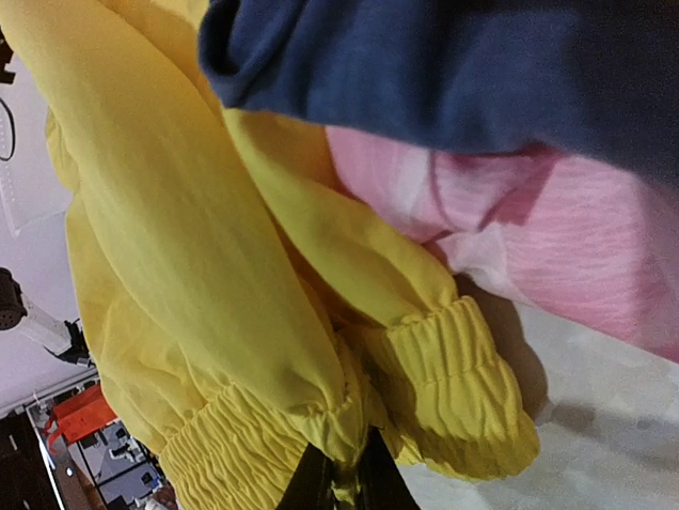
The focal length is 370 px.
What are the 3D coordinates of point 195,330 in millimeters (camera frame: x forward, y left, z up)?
(84, 35, -19)

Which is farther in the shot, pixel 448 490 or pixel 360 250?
pixel 448 490

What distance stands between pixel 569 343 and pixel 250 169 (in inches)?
3.44

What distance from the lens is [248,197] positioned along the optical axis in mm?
82

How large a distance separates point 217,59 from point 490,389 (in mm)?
87

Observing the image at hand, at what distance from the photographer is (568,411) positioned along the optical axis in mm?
81

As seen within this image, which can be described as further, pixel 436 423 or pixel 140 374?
pixel 140 374

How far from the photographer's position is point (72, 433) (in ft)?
3.124

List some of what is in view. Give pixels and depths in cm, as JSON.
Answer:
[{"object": "gathered elastic waistband", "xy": [245, 453], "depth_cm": 11.7}]

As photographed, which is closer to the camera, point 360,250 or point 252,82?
point 252,82

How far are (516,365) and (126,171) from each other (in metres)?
0.116

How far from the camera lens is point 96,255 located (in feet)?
0.572

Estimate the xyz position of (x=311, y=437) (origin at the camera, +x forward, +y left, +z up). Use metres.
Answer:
(0.077, 0.007, -0.042)

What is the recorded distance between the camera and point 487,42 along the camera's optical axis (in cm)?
3.6

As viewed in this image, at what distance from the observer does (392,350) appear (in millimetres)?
80

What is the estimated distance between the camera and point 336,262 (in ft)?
0.254

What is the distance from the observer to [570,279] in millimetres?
60

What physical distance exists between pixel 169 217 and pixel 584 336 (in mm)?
106
